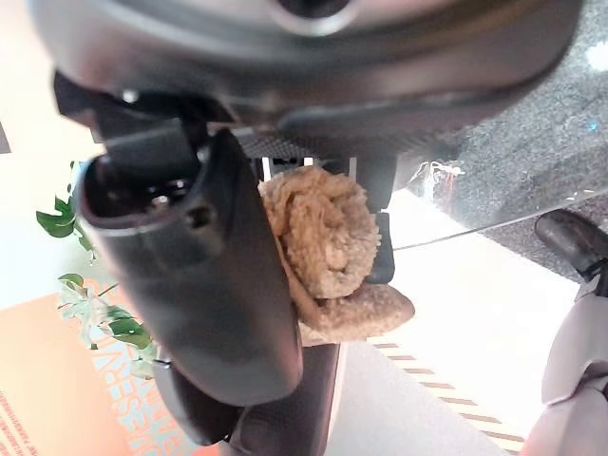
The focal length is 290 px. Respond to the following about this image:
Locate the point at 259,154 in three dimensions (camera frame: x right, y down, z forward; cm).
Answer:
(-1.1, -2.3, 7.9)

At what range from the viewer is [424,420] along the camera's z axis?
0.95m

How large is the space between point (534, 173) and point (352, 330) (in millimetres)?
610

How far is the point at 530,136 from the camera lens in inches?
19.93

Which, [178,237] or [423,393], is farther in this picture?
[423,393]

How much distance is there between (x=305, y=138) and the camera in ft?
0.21

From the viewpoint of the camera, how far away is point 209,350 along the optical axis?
0.07m

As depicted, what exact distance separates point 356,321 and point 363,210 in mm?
35

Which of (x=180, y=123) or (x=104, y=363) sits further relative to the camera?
(x=104, y=363)

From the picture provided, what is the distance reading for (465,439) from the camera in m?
0.84

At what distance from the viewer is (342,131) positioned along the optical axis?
0.06m

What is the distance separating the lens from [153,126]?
0.05 m

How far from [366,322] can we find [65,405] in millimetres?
1572

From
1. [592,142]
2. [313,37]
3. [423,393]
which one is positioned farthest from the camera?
[423,393]

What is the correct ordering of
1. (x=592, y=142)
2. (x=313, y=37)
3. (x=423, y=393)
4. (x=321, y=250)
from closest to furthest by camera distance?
(x=313, y=37) < (x=321, y=250) < (x=592, y=142) < (x=423, y=393)

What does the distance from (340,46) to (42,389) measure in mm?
1582

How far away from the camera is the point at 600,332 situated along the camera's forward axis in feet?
0.95

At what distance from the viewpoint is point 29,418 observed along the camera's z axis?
108.3cm

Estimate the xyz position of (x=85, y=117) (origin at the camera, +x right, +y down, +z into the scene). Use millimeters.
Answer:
(-38, -21, 51)

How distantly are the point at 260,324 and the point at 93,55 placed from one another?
0.200ft

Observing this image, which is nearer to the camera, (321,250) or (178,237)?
(178,237)

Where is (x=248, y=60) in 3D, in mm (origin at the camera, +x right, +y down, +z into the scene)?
(-8, -27, 44)
